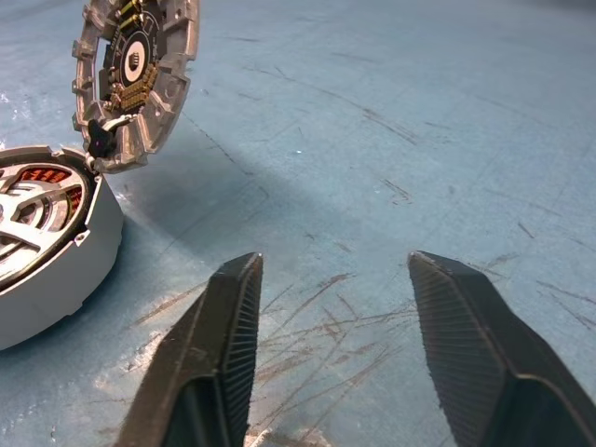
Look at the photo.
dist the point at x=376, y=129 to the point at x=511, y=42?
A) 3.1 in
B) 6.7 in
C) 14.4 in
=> B
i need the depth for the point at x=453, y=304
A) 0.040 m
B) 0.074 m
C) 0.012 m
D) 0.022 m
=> B
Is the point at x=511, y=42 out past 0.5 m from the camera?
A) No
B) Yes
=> A
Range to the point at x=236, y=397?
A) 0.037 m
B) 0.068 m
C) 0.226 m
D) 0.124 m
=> B
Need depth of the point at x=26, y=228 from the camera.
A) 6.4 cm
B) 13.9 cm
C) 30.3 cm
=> B
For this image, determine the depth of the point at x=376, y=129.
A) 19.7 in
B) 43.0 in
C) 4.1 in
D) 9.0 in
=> D
